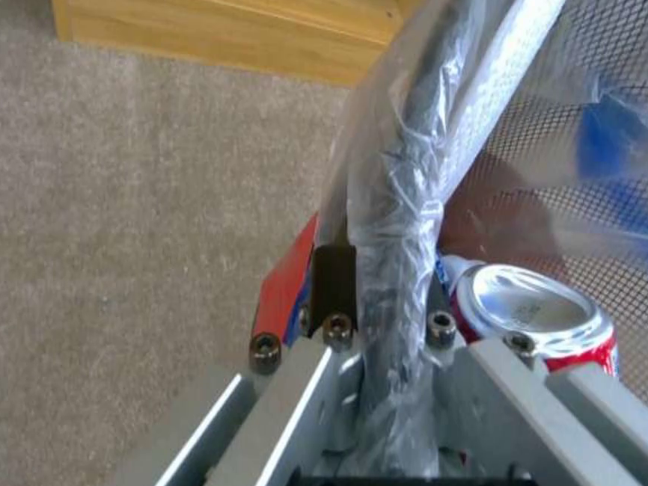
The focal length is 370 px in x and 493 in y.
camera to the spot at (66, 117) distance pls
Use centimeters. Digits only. 44.7
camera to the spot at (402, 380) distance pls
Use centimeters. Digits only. 10.1
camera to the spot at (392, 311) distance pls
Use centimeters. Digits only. 10.6
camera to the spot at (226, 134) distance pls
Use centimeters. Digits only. 53.7
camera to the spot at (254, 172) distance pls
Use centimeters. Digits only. 53.3
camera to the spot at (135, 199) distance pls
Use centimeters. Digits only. 44.8
